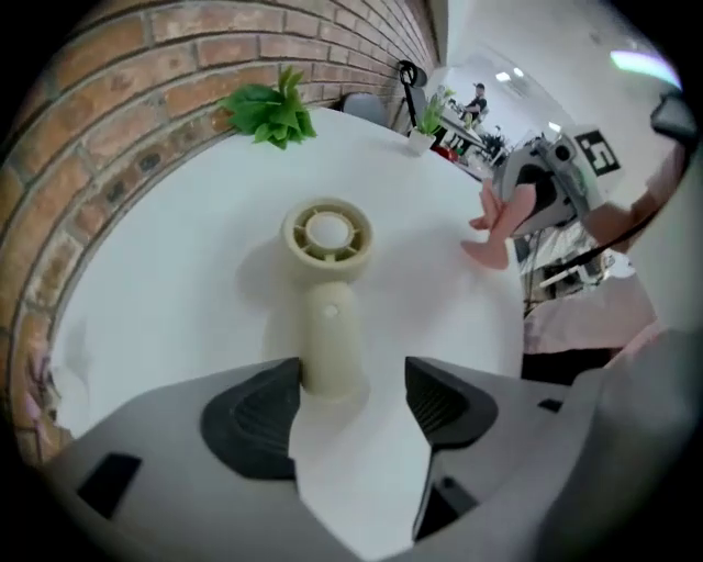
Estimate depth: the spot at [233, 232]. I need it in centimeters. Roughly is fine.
14
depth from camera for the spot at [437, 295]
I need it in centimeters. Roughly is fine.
16
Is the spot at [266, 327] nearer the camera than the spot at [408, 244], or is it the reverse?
spot at [266, 327]
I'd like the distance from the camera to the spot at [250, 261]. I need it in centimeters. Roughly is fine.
13
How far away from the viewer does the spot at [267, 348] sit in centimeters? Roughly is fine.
11
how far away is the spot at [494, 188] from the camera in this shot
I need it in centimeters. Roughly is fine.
13
